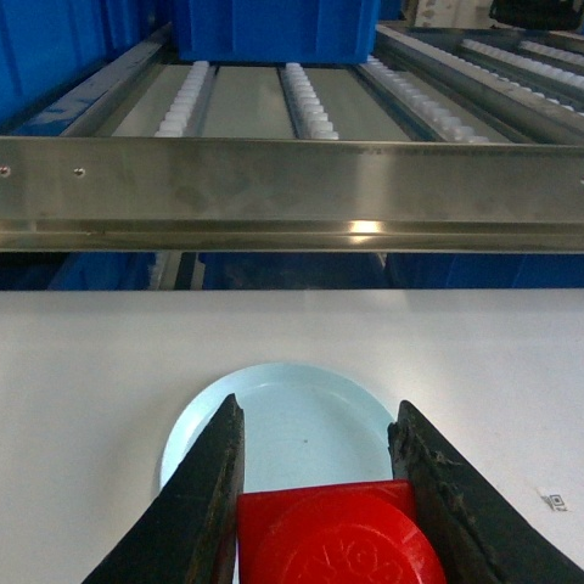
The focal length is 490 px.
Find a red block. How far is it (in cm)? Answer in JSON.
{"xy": [343, 535], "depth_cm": 6.8}
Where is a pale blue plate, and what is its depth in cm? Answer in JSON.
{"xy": [276, 371], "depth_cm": 41.9}
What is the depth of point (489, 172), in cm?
40.0
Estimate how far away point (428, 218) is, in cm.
42.0
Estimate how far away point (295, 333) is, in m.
0.476
